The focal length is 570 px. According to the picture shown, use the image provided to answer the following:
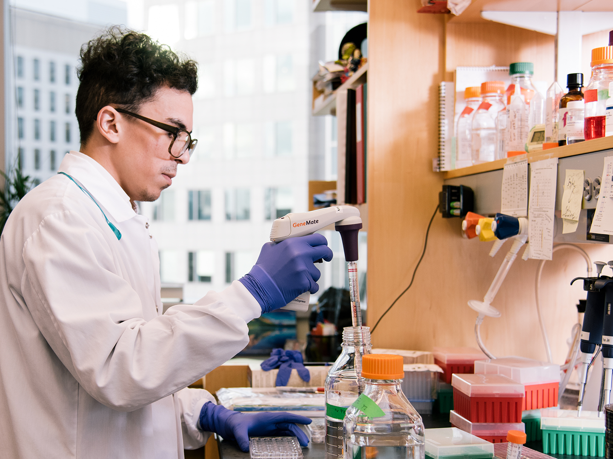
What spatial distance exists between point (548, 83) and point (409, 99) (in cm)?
40

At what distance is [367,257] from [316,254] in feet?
2.24

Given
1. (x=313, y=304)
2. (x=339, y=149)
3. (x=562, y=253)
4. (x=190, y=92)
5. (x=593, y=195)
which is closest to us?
(x=593, y=195)

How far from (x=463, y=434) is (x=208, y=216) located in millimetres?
2346

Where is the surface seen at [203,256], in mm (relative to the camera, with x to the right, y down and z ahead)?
(-579, 154, 3213)

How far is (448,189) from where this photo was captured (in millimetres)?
1617

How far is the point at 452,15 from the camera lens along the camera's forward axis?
1.67 metres

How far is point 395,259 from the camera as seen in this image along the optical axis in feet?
5.61

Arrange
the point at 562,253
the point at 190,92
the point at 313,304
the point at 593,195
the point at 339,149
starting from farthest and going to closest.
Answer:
the point at 313,304 > the point at 339,149 > the point at 562,253 > the point at 190,92 > the point at 593,195

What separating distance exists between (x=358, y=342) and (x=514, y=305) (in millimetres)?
846

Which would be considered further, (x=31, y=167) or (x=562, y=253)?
(x=31, y=167)

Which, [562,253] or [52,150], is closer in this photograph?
[562,253]

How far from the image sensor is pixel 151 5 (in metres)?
3.21

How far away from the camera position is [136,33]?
125 cm

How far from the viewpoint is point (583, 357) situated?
1133 millimetres

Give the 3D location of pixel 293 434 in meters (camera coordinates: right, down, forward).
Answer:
(-0.03, 0.44, 1.24)

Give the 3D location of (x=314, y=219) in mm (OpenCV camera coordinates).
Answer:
(16, -19, 1060)

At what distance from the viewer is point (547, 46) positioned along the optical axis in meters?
1.69

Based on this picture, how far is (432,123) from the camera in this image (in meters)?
1.73

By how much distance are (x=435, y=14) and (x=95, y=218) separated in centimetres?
121

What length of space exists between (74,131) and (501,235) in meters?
2.64

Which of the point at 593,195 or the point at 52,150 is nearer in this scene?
the point at 593,195

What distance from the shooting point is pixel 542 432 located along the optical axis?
44.3 inches
